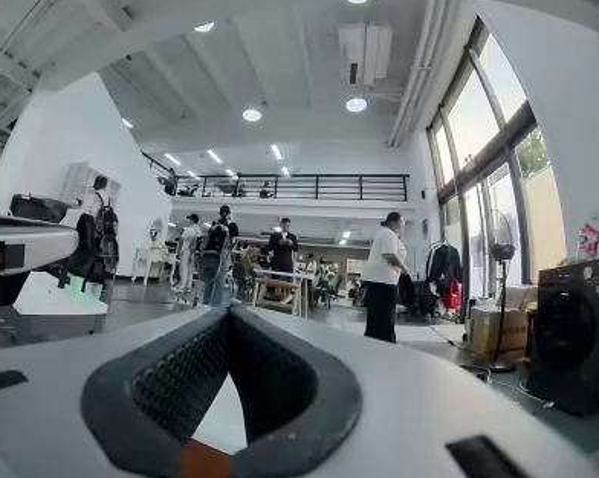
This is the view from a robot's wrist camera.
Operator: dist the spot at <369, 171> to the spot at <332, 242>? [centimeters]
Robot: 240.3
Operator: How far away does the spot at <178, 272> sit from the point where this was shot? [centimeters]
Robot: 485.2
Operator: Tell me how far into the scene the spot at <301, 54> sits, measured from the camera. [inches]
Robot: 175.6
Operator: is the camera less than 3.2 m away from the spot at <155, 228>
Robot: No
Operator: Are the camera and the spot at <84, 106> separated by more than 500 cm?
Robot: No
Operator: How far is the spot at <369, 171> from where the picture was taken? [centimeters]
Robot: 648.4
